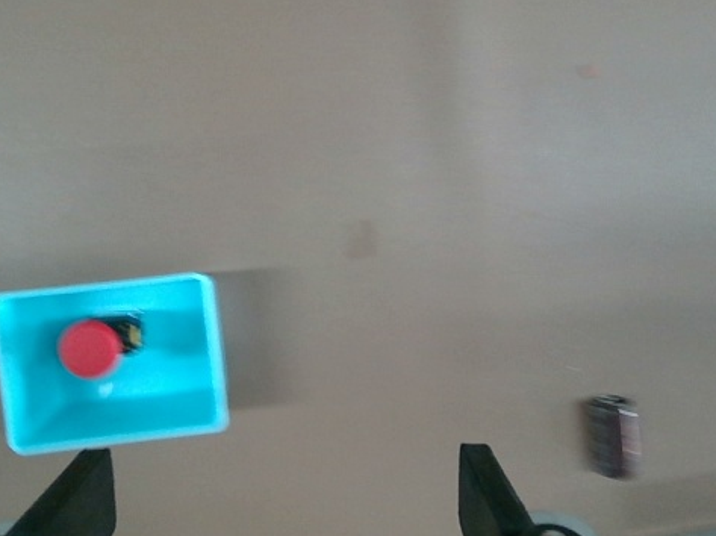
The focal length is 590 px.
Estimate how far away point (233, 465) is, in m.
0.49
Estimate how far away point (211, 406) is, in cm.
44.2
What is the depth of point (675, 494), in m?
0.51
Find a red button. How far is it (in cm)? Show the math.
Pixel: (91, 347)
Edges: (68, 327), (111, 370)
Size in the image = √((111 - 68)² + (370 - 327)²) = 61 px
Actual size ≈ 4.1 cm
Distance from the camera = focal length · actual size / size in the image = 590 · 4.1 / 61 = 39.7 cm
